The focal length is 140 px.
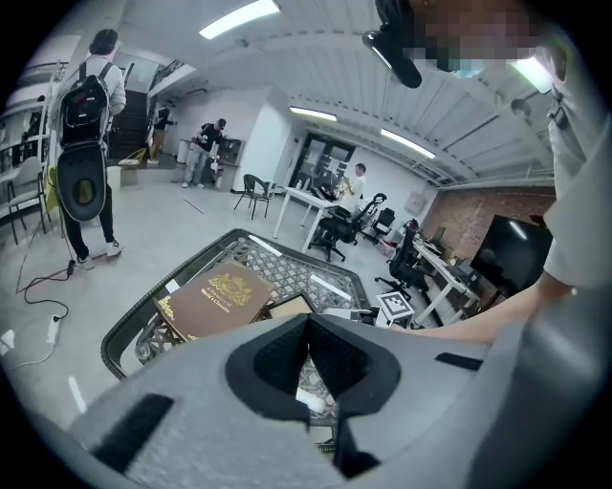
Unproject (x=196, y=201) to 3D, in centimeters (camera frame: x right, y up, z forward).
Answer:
(-193.4, 73.9, 216.0)

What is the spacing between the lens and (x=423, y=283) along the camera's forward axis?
5.159 feet

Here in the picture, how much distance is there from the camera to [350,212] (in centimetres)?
239.8

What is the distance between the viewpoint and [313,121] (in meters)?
3.48

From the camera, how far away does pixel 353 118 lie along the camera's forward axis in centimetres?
253.4

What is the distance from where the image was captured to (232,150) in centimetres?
294.5

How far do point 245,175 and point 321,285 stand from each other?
2387mm

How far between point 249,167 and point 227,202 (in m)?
1.30

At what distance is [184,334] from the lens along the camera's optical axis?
0.537 ft

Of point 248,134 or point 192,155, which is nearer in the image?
point 192,155

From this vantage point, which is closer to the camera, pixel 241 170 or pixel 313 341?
pixel 313 341

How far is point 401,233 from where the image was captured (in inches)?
140.68

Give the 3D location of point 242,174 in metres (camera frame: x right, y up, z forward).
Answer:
(-1.543, 1.685, 3.195)

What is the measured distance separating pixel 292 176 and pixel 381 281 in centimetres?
448.1

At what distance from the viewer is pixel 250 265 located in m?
0.46

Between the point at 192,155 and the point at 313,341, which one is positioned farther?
the point at 192,155

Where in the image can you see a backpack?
(91,124)

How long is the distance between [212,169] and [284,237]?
8.006ft
